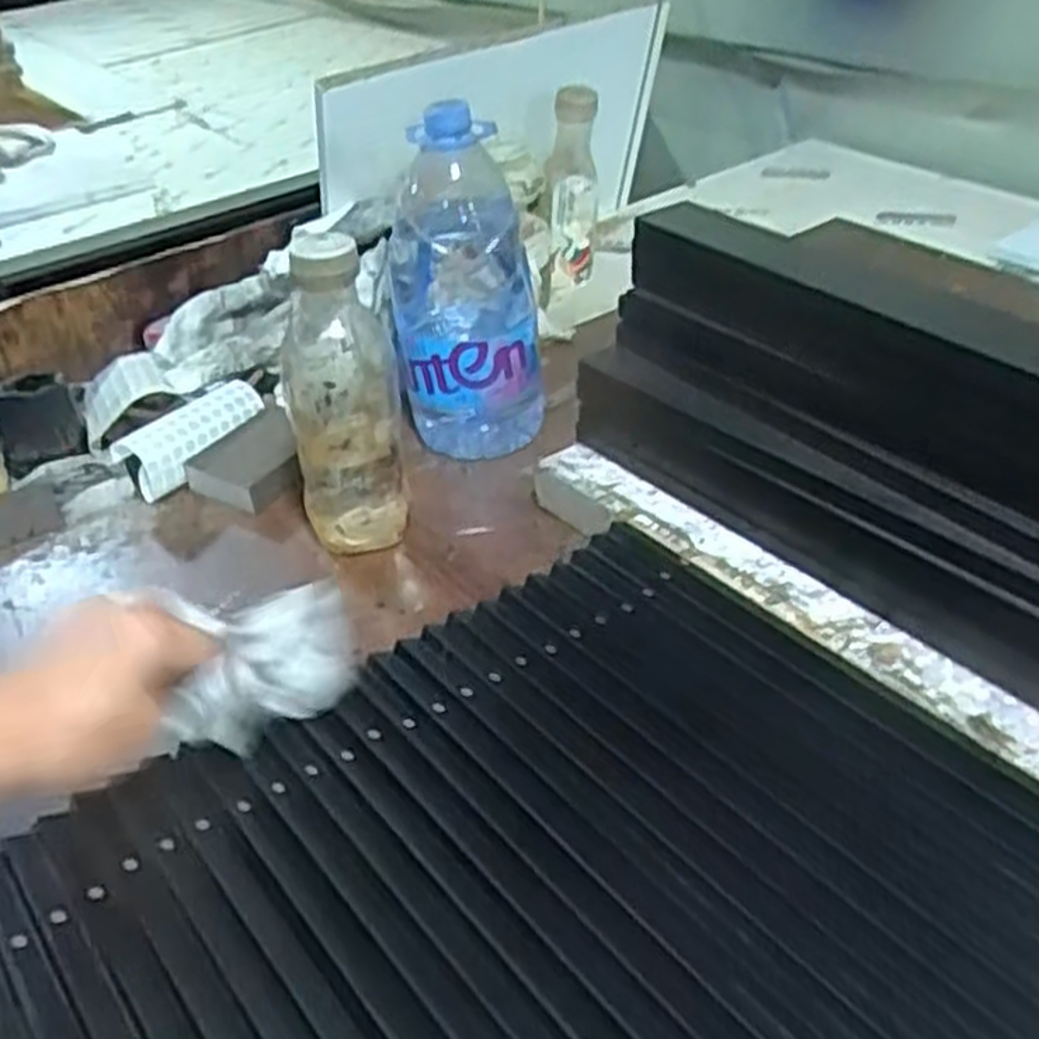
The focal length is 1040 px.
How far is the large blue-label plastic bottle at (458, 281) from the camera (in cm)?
75.1
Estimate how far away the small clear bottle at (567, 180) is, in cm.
100.3
